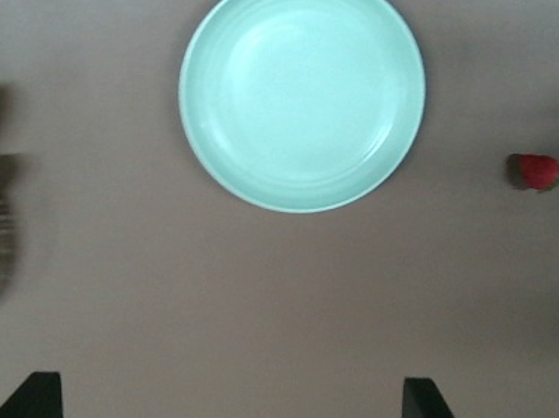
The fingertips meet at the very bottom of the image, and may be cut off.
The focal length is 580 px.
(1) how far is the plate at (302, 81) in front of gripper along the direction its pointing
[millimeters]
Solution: about 338mm
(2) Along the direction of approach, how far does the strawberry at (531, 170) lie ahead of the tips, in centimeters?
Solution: about 32.9cm
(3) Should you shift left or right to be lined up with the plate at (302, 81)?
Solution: right
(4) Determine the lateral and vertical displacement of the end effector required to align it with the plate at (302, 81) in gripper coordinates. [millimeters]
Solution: right 38mm, then up 126mm
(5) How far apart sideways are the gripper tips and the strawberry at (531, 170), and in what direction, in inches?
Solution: right 9.1in
